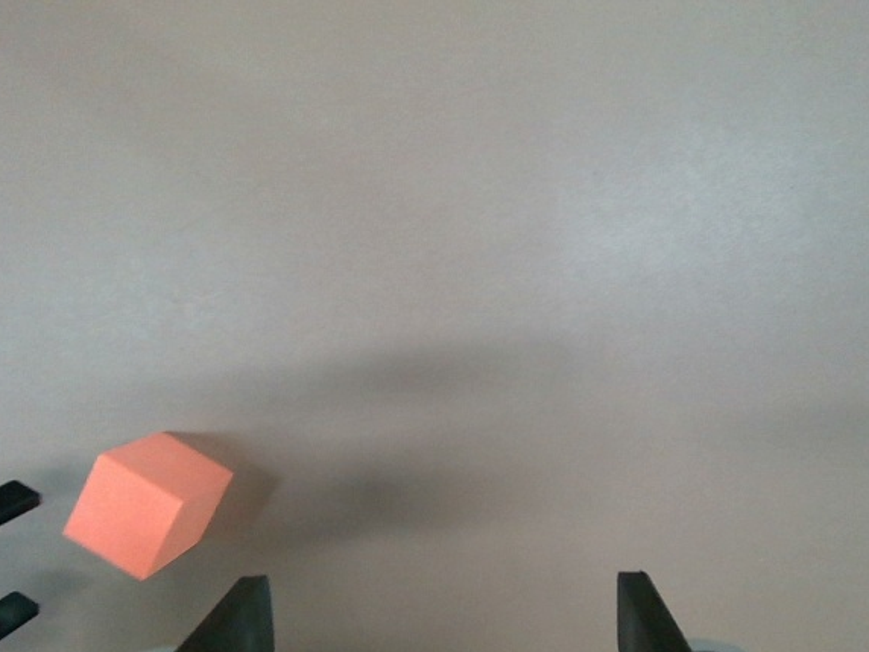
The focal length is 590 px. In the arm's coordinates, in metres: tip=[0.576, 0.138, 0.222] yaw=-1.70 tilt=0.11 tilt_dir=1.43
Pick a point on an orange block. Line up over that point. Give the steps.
Orange block: at (152, 494)
Where the gripper would land: (504, 418)
Offset right in the image ≈ -0.205 m
Offset up in the image ≈ -0.036 m
Image right, in the arm's axes = (cos(yaw), sin(yaw)) = (cos(-1.70), sin(-1.70)) = (-0.129, -0.992)
Image up, in the arm's axes = (-sin(yaw), cos(yaw)) = (0.992, -0.129)
Move = offset right × image right + offset up × image up = -0.205 × (-0.129, -0.992) + (-0.036) × (0.992, -0.129) = (-0.009, 0.208) m
Target = tip + move = (0.576, 0.138) + (-0.009, 0.208) = (0.567, 0.346) m
Distance to move = √((-0.009)² + 0.208²) = 0.208 m
Lined up already (within 0.02 m)? 0.208 ≥ 0.02, so no
